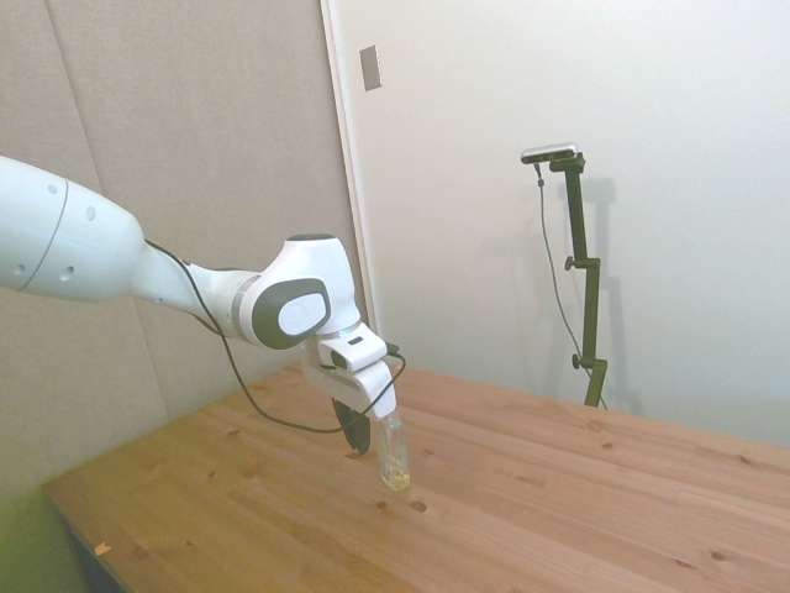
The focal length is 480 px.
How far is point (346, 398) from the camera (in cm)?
70.8
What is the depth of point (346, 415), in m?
0.760
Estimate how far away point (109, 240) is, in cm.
43.9
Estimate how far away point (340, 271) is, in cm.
64.9
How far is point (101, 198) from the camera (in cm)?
45.2
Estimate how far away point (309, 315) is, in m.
0.605
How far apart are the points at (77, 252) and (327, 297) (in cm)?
28.4
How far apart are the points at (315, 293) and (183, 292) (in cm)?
16.9
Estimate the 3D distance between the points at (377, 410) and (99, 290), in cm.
35.8
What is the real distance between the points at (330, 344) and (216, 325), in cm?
15.3
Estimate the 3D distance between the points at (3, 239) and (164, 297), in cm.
22.0
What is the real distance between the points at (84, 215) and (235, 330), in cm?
23.2
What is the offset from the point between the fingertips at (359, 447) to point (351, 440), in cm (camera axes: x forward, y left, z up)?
0.2, 1.4, 1.1
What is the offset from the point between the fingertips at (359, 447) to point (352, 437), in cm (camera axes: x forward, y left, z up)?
0.2, 1.2, 1.5
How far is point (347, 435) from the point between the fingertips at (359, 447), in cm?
2.9
